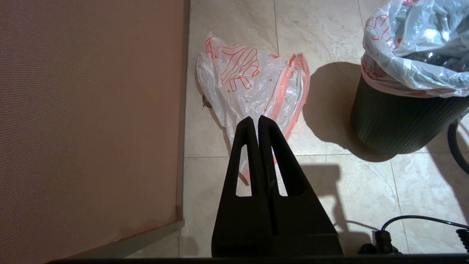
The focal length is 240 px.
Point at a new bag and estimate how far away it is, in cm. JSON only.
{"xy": [253, 77], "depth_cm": 64.3}
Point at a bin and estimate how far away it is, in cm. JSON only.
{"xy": [395, 121], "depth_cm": 51.9}
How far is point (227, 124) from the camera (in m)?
0.683
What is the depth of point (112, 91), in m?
0.341
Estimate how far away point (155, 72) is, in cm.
50.6
